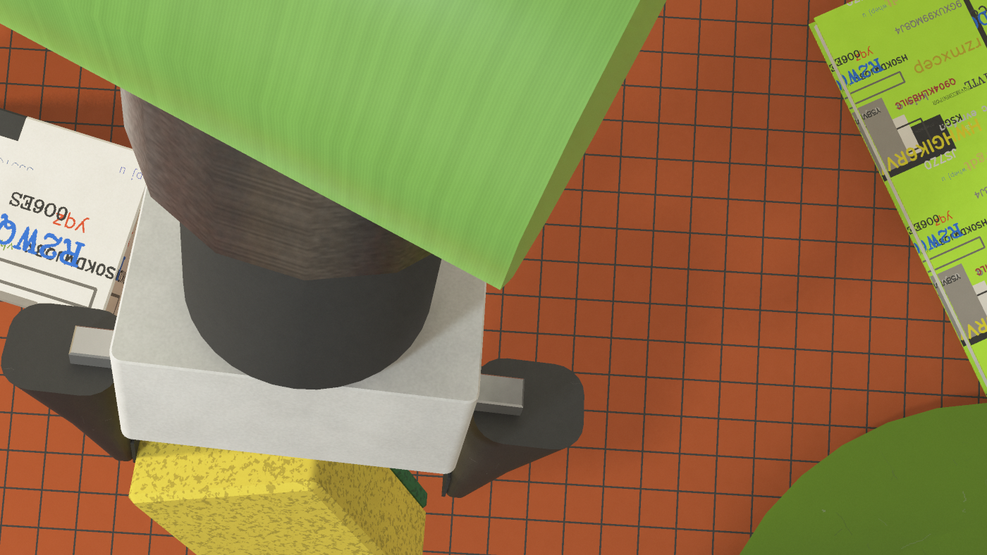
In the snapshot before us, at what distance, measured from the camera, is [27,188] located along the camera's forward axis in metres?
0.539

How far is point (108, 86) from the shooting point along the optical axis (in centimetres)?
62.5

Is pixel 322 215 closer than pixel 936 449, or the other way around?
pixel 322 215

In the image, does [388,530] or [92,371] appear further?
[388,530]

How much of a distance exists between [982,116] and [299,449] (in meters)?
0.376

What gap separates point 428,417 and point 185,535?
0.133m

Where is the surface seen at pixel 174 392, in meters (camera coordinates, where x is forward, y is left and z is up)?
(0.342, 0.076, -0.027)

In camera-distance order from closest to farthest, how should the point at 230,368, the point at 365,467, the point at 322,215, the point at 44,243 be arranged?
1. the point at 322,215
2. the point at 230,368
3. the point at 365,467
4. the point at 44,243

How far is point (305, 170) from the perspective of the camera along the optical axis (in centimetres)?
21.9

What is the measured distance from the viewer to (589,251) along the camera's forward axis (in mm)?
618

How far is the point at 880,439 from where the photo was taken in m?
0.594

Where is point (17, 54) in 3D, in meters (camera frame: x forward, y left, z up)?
(0.626, 0.208, 0.097)

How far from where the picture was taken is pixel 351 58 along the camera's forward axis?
193 millimetres

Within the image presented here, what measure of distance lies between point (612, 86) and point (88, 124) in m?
0.431

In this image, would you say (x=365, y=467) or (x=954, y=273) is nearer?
(x=365, y=467)

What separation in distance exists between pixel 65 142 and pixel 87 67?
0.330 metres

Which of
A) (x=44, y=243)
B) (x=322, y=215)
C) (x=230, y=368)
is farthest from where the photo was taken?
(x=44, y=243)

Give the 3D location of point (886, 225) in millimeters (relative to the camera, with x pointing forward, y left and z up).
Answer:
(620, -170, 22)

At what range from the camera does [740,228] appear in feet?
2.032

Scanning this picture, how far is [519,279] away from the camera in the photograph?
0.617m

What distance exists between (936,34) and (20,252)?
1.275ft

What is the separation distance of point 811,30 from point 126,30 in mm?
470

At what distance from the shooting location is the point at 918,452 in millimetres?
596
